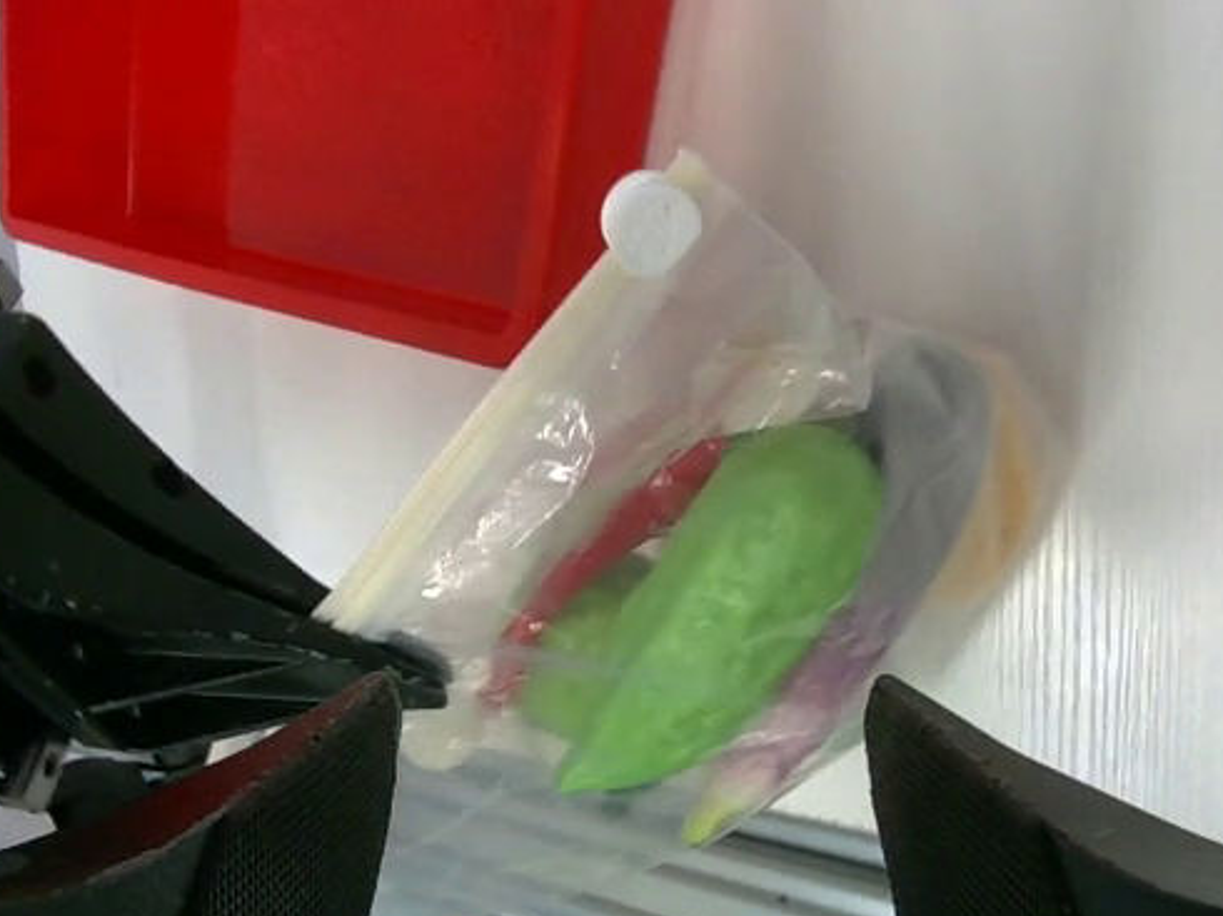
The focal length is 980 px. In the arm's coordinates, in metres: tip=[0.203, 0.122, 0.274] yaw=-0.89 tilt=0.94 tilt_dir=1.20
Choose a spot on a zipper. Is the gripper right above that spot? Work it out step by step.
Zipper: at (490, 443)
Going straight down, the gripper lands at: (1027, 571)
Offset right in the image ≈ -0.056 m
Offset up in the image ≈ 0.043 m
Image right, in the arm's axes = (cos(yaw), sin(yaw)) = (cos(-0.89), sin(-0.89)) = (0.629, -0.777)
Image up, in the arm's axes = (-sin(yaw), cos(yaw)) = (0.777, 0.629)
Move = offset right × image right + offset up × image up = -0.056 × (0.629, -0.777) + 0.043 × (0.777, 0.629) = (-0.002, 0.071) m
New position = tip + move = (0.203, 0.122) + (-0.002, 0.071) = (0.201, 0.193) m
Length of the move = √((-0.002)² + 0.071²) = 0.071 m
Lined up (within 0.02 m)? 0.071 ≥ 0.02, so no
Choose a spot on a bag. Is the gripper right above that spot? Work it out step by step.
Bag: at (695, 487)
Going straight down, the gripper lands at: (1027, 571)
Offset right in the image ≈ -0.034 m
Offset up in the image ≈ 0.033 m
Image right, in the arm's axes = (cos(yaw), sin(yaw)) = (cos(-0.89), sin(-0.89)) = (0.629, -0.777)
Image up, in the arm's axes = (-sin(yaw), cos(yaw)) = (0.777, 0.629)
Move = offset right × image right + offset up × image up = -0.034 × (0.629, -0.777) + 0.033 × (0.777, 0.629) = (0.004, 0.047) m
New position = tip + move = (0.203, 0.122) + (0.004, 0.047) = (0.207, 0.169) m
Length of the move = √(0.004² + 0.047²) = 0.047 m
Lined up (within 0.02 m)? 0.047 ≥ 0.02, so no
